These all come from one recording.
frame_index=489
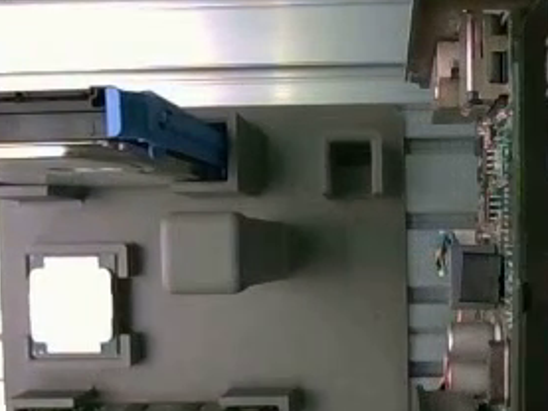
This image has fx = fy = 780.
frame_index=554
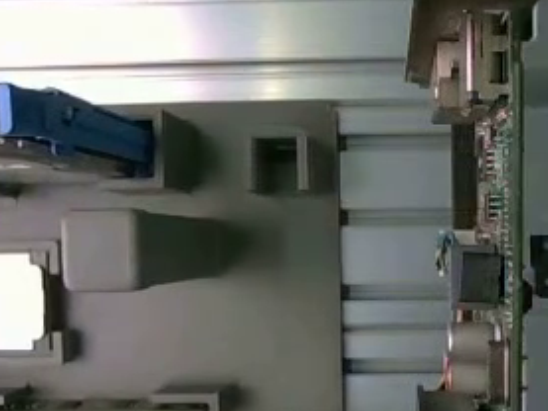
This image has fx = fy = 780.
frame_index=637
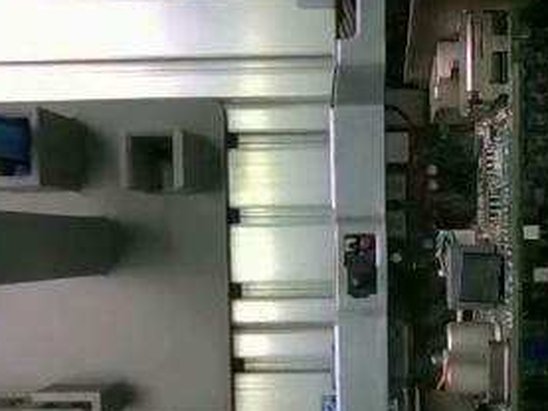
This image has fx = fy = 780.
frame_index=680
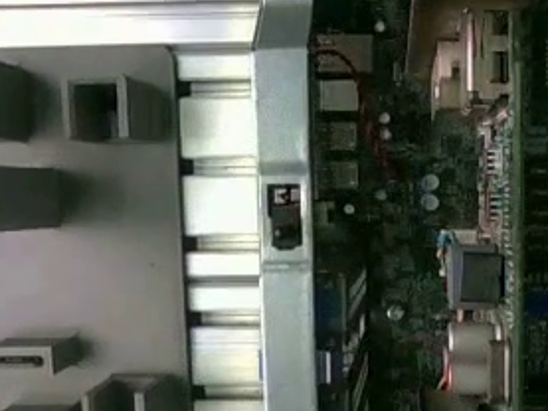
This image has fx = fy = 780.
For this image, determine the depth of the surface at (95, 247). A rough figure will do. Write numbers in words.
forty-two centimetres

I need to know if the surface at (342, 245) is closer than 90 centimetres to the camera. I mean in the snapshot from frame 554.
yes

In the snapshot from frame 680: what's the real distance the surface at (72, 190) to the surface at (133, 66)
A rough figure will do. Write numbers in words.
seven centimetres

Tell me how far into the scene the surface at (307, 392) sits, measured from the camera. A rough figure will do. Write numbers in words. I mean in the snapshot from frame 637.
forty-one centimetres

